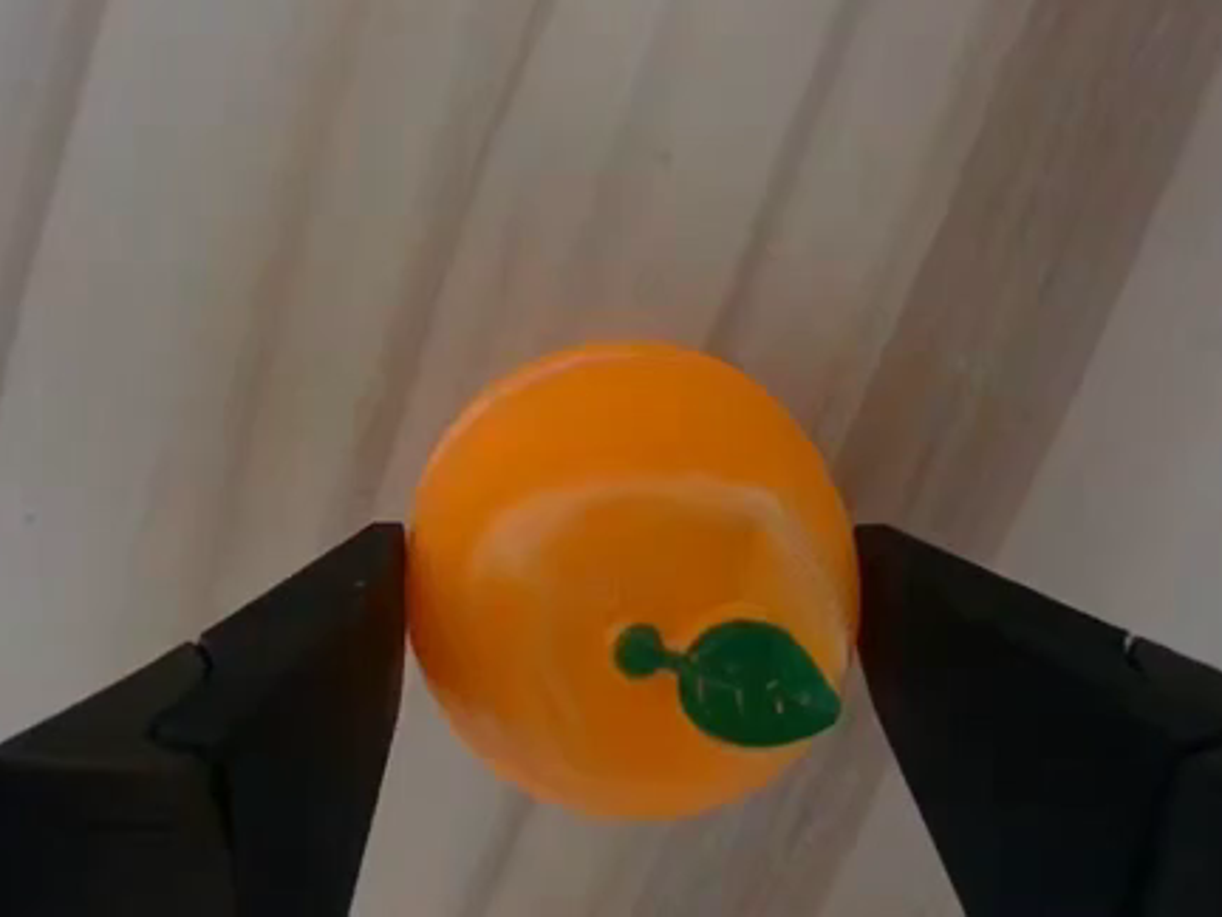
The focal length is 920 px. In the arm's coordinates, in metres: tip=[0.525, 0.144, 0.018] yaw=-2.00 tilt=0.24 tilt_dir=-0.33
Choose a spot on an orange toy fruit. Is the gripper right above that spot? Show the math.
Orange toy fruit: pixel (623, 578)
Where the gripper would land: (631, 576)
Gap right in the picture ≈ -0.002 m
Gap up in the picture ≈ 0.008 m
Picture right, in the arm's axes = (cos(yaw), sin(yaw)) = (cos(-2.00), sin(-2.00)) = (-0.416, -0.909)
Picture up, in the arm's axes = (-sin(yaw), cos(yaw)) = (0.909, -0.416)
Move = gap right × picture right + gap up × picture up = -0.002 × (-0.416, -0.909) + 0.008 × (0.909, -0.416) = (0.008, -0.002) m
New position = tip + move = (0.525, 0.144) + (0.008, -0.002) = (0.533, 0.142) m
Distance to move = √(0.008² + (-0.002)²) = 0.008 m
Lined up (within 0.02 m)? 0.008 < 0.02, so yes
